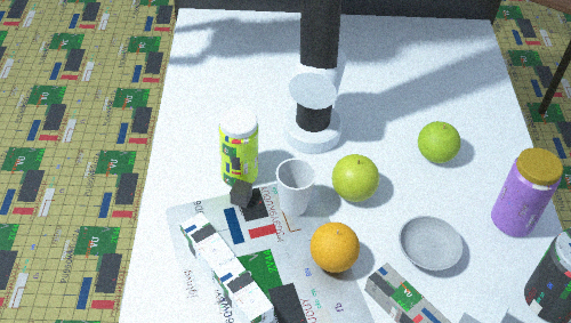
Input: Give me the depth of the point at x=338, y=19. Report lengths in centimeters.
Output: Roughly 100.7 cm.
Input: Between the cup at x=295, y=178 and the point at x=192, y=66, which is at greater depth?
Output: The point at x=192, y=66 is further.
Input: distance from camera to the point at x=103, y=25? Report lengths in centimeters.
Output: The depth is 259.7 cm.
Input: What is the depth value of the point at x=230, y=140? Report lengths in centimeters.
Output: I'd say 104.1 cm.
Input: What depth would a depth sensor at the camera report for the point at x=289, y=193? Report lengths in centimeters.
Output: 104.4 cm from the camera.
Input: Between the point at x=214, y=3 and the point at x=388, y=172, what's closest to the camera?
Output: The point at x=388, y=172, it seems.
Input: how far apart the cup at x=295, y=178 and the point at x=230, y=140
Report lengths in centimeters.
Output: They're about 13.5 cm apart.
